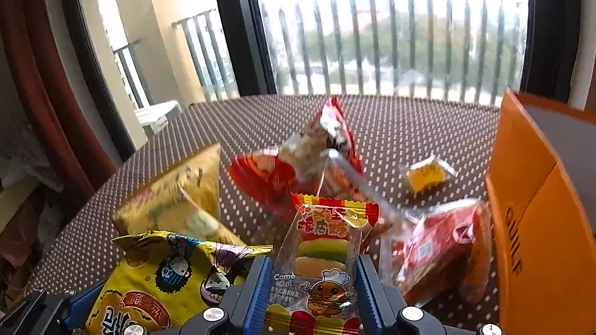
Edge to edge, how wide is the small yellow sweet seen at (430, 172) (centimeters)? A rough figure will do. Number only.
3
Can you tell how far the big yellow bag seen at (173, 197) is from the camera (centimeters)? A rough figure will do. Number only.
19
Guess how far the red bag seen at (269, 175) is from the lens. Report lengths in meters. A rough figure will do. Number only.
0.25
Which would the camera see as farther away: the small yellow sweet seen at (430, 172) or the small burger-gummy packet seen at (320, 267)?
small yellow sweet
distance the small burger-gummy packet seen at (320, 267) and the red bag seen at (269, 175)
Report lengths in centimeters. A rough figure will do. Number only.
15
